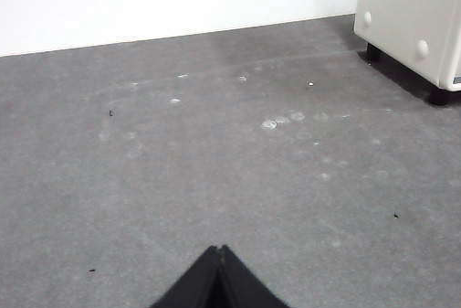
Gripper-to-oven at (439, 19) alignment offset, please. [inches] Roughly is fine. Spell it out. eight inches to the right; three inches up
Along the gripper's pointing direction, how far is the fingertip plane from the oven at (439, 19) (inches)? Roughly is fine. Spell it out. twelve inches
